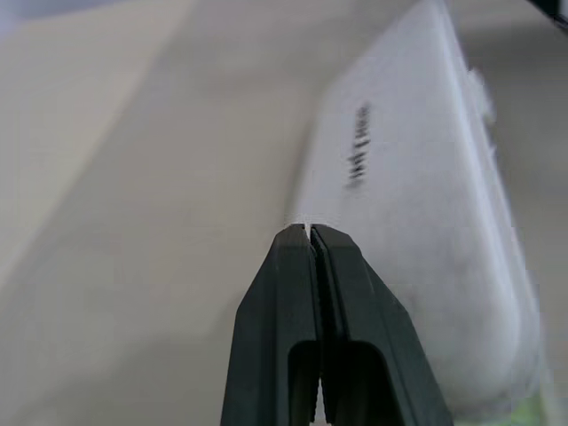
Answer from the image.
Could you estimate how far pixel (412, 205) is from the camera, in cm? 9.1
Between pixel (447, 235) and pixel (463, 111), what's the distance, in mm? 51
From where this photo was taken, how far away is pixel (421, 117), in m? 0.121
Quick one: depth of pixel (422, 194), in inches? 3.6
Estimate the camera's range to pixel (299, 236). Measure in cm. 8.2
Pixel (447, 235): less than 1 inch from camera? no
